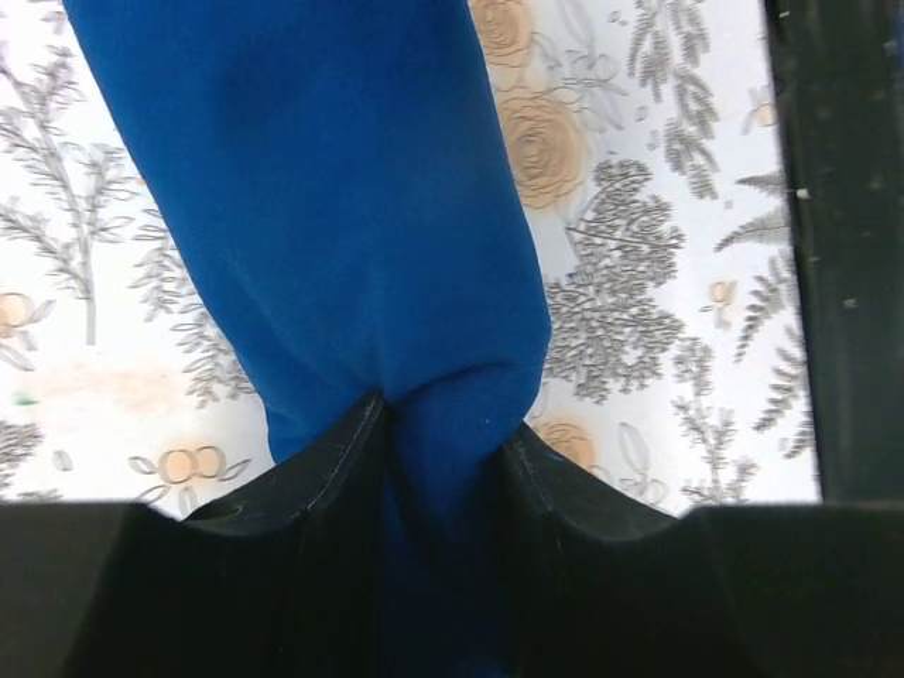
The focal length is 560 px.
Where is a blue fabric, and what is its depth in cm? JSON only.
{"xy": [315, 141], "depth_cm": 11.2}
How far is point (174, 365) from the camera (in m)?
0.15
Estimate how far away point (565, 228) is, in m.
0.19
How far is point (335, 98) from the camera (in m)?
0.11
